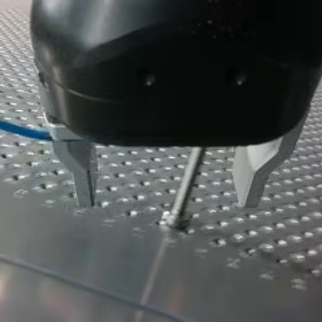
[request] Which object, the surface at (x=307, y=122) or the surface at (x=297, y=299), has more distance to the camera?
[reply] the surface at (x=307, y=122)
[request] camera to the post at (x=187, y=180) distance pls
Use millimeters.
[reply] Somewhere near 253 millimeters.
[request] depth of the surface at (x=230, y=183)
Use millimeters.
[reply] It's about 331 millimeters away.
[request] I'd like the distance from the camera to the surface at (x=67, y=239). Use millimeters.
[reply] Somewhere near 229 millimeters.
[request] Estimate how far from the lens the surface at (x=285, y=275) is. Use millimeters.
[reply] It's roughly 250 millimeters from the lens.
